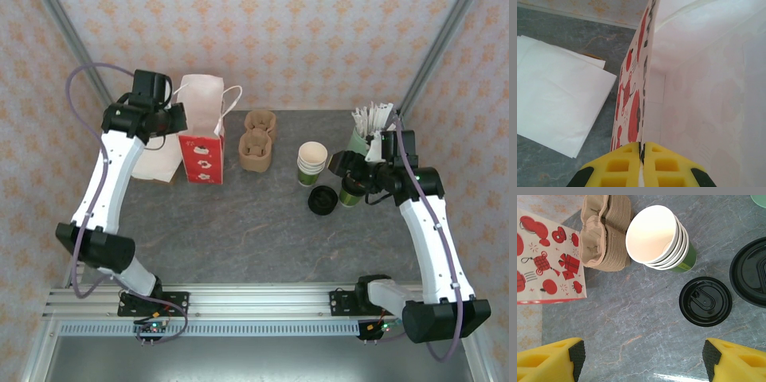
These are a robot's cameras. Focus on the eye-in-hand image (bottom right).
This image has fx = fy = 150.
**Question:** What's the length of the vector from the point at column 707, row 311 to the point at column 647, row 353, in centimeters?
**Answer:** Around 20 cm.

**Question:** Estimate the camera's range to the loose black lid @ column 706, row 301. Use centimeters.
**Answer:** Around 28 cm.

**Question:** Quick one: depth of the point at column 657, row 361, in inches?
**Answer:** Around 15 in.

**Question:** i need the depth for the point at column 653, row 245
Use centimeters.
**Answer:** Around 26 cm.

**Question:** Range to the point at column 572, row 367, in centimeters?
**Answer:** Around 8 cm.

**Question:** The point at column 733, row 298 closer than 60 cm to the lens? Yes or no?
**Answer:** Yes.

